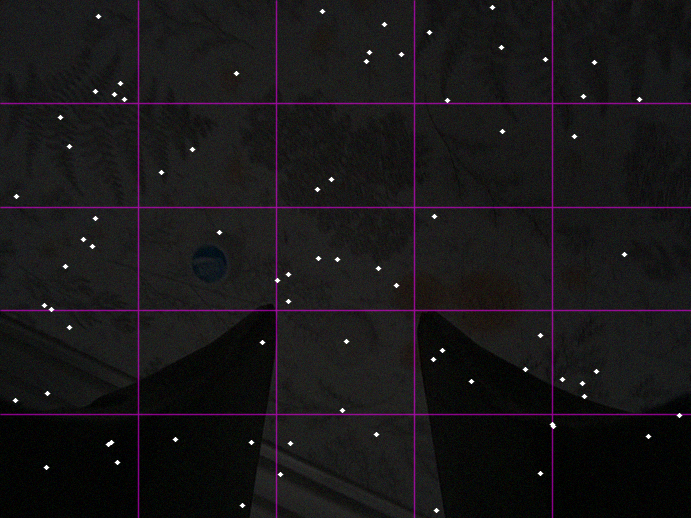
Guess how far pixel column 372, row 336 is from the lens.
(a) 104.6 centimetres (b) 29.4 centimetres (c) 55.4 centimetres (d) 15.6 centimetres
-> b
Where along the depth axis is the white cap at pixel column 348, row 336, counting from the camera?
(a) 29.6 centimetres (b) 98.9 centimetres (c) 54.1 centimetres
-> a
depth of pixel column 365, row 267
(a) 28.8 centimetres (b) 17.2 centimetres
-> a
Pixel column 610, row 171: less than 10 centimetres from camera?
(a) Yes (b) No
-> b
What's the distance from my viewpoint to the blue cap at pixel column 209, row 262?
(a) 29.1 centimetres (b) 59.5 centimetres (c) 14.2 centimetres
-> a
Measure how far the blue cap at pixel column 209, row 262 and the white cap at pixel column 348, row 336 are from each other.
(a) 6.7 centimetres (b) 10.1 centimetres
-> b
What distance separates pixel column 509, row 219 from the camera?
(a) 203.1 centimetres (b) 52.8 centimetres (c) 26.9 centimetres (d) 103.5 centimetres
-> c
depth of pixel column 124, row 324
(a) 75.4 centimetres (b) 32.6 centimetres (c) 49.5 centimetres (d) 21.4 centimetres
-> b
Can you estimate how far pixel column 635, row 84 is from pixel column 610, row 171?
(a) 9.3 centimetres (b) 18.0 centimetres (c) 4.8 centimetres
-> c
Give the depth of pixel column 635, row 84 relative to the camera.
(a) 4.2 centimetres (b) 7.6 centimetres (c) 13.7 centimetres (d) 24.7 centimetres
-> d
